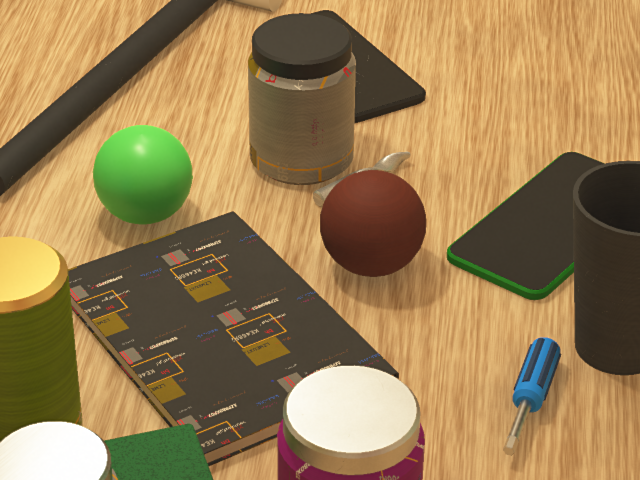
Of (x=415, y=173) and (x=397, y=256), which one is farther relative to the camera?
(x=415, y=173)

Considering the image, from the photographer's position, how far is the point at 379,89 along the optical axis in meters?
1.335

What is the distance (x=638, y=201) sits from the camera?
1.082 meters

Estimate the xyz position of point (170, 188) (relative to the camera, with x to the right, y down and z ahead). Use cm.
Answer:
(-9.8, -3.4, 117.3)

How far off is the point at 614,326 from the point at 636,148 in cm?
26.2

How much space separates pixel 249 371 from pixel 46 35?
0.454m

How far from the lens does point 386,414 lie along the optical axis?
892 mm

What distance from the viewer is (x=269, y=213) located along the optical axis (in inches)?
48.03

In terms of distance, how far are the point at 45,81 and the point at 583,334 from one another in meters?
0.491

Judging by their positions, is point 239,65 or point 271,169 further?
point 239,65

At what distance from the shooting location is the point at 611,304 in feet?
3.447

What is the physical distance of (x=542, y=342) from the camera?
1.082 m

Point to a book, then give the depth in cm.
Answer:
[214, 330], 110.0 cm

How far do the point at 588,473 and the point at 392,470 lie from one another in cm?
17.9

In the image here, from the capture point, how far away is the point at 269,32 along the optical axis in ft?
3.990

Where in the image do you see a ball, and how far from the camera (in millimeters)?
[142, 174], 1164 millimeters

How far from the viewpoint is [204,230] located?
118.4 cm

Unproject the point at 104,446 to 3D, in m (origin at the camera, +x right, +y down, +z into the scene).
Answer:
(-0.103, 0.099, 0.854)

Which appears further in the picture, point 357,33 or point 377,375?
point 357,33
